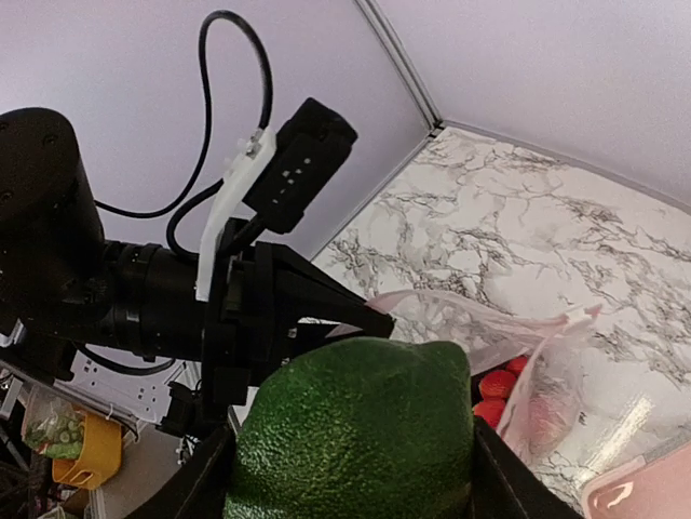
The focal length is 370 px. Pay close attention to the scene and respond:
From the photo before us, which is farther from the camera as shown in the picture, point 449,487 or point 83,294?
point 83,294

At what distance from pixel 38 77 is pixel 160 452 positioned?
29.71 inches

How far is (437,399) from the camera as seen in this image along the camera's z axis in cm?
7.7

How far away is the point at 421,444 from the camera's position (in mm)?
70

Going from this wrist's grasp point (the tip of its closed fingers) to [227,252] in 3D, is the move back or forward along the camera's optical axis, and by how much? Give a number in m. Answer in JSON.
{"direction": "forward", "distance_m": 0.077}

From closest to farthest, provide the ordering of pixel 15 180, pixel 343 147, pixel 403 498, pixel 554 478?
1. pixel 403 498
2. pixel 15 180
3. pixel 343 147
4. pixel 554 478

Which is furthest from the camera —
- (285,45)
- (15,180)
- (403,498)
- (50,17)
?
(285,45)

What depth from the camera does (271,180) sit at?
0.140 m

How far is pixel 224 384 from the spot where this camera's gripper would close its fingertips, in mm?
75

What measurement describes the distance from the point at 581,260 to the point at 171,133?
0.667 meters

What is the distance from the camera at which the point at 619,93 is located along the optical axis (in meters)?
0.363

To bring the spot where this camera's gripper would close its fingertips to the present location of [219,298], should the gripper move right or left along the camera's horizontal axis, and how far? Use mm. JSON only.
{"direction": "left", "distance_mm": 51}

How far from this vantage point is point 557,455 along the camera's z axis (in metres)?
0.317

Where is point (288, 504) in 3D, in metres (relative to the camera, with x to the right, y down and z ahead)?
(-0.010, 0.051, 0.065)

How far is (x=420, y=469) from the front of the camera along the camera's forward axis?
68 mm

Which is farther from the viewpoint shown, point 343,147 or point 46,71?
point 46,71

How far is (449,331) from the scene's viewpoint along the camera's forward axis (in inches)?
18.95

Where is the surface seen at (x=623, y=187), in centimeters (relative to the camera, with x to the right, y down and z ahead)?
(42.9, -10.3, 43.6)

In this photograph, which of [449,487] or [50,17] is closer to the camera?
[449,487]

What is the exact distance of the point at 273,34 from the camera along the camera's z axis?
0.588 m

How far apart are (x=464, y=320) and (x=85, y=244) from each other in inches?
17.77

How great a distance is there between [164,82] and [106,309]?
0.529m

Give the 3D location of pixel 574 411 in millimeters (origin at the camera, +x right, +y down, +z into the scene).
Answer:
(266, 173, 333)

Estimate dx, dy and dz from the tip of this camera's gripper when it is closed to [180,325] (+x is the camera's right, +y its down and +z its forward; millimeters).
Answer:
(-73, -20, 67)

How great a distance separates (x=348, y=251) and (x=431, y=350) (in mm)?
614

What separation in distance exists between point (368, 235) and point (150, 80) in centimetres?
48.0

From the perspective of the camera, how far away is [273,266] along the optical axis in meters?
0.185
